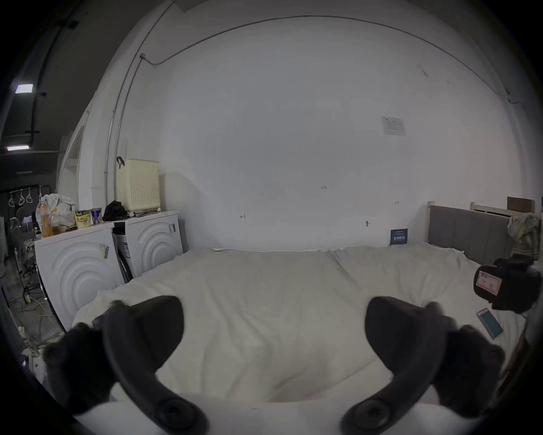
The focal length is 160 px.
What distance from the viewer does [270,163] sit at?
1.196 metres

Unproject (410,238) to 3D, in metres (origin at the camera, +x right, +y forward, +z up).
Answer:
(1.165, 1.021, -0.168)

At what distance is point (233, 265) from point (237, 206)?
0.539 metres

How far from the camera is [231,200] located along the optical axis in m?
1.300

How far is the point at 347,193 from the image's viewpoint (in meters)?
1.108

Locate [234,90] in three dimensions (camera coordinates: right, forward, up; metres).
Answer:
(-0.348, 1.164, 1.180)

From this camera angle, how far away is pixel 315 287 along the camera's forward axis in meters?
0.635

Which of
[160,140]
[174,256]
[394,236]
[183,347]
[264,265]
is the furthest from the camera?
[160,140]

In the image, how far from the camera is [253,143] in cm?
120.2

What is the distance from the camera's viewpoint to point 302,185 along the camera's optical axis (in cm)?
116.9

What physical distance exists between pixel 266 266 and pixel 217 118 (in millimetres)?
1315

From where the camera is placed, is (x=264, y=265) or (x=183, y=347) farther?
(x=264, y=265)

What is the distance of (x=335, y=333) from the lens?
0.370 meters

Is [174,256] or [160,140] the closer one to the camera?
[174,256]

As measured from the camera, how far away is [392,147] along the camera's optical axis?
0.972 metres

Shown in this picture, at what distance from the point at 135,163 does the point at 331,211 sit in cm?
165.6

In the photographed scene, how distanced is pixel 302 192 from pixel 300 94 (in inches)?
32.91

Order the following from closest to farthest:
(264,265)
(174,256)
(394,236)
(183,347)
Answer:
(183,347), (264,265), (394,236), (174,256)

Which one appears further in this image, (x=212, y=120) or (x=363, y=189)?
(x=212, y=120)

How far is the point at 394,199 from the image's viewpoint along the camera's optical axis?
1.027 meters

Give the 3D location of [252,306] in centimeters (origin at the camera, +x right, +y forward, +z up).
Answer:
(-7.1, 53.7, -32.6)

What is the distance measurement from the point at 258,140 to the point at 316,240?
90.6cm

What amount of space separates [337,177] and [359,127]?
0.461 metres
